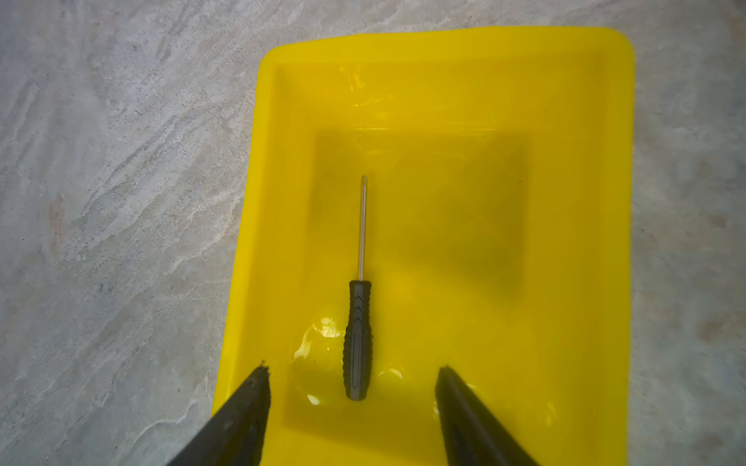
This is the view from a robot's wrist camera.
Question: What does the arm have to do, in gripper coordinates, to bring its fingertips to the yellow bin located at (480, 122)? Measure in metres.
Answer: right 0.081; up 0.071; forward 0.117

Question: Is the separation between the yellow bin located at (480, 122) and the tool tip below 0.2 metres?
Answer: Yes

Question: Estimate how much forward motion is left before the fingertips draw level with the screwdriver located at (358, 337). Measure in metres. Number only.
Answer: 0.065

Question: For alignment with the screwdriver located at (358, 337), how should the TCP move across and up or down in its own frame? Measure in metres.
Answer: right 0.003; down 0.051

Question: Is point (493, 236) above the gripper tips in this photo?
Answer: Yes

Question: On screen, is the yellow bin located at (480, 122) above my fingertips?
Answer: Yes

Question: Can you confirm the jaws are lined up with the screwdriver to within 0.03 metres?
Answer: No

